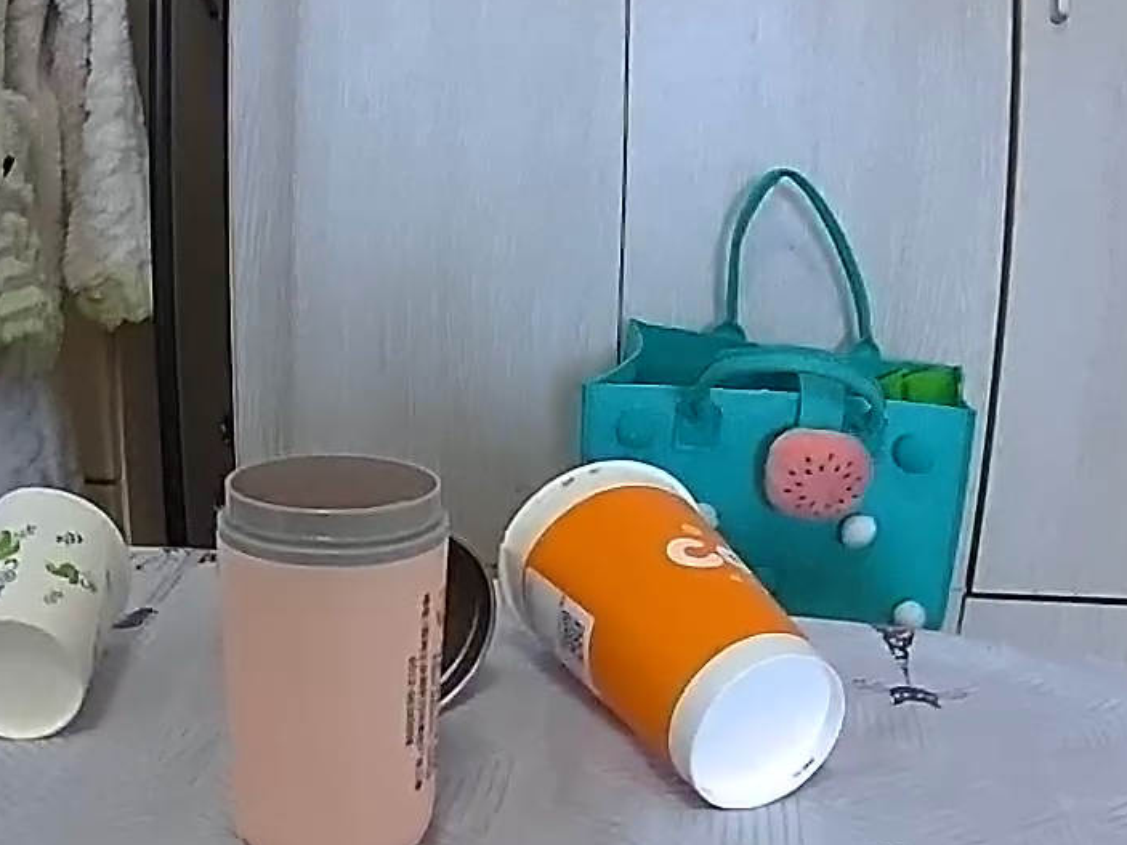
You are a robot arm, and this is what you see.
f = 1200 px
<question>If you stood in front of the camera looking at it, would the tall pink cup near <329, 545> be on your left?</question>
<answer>No.</answer>
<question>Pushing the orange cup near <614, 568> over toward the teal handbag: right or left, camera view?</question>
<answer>Right.</answer>
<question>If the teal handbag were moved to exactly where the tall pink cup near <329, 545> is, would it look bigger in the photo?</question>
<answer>Yes.</answer>
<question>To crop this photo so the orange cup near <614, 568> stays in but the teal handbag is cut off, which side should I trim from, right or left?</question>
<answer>Right.</answer>
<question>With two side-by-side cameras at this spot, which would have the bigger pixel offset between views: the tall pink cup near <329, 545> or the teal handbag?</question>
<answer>The tall pink cup.</answer>
